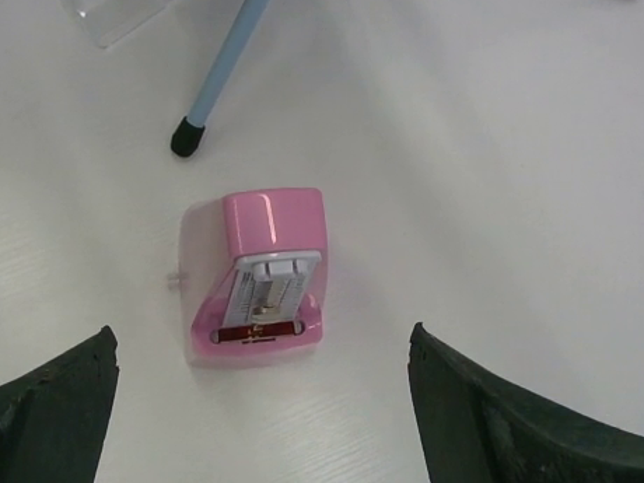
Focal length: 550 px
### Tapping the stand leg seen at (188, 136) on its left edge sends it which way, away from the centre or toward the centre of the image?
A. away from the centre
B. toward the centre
B

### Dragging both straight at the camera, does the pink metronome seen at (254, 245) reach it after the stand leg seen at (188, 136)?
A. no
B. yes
A

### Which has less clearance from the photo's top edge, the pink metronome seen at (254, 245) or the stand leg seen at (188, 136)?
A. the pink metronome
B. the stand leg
B

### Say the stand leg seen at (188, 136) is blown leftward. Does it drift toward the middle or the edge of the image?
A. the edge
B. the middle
A

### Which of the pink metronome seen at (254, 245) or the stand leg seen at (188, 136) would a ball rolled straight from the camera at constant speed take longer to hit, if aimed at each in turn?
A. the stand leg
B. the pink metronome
A

